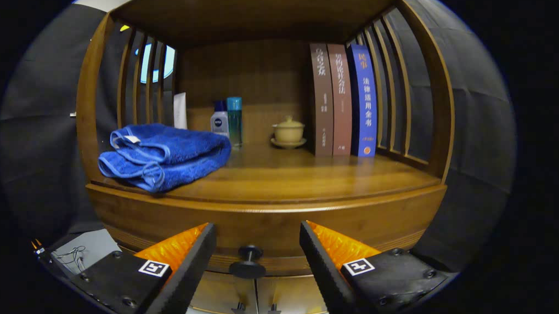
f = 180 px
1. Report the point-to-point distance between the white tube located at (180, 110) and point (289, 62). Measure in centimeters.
~33.9 cm
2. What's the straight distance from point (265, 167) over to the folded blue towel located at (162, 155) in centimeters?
~15.4 cm
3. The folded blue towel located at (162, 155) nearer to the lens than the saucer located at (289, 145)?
Yep
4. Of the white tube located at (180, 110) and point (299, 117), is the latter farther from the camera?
Yep
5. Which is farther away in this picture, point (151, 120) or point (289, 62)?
Point (289, 62)
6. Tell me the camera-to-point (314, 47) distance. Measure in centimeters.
~29.6 cm
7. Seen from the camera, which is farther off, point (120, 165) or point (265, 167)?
Point (265, 167)
